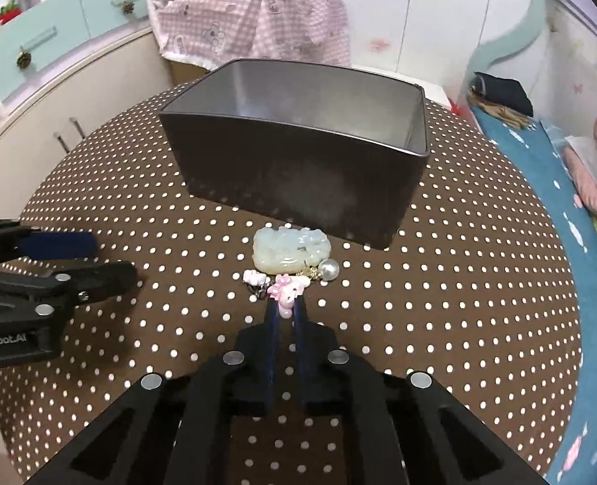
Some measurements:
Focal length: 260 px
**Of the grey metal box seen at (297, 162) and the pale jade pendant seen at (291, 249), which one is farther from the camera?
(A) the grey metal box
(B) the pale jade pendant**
(B)

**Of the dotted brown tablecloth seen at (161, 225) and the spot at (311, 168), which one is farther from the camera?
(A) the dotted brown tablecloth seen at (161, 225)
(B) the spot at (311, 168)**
(A)

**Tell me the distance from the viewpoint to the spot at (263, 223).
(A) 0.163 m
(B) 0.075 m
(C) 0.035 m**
(A)

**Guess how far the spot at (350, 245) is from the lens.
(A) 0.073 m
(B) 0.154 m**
(B)

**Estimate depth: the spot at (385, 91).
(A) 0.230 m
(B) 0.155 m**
(B)

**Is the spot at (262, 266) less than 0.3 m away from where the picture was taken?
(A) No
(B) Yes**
(B)

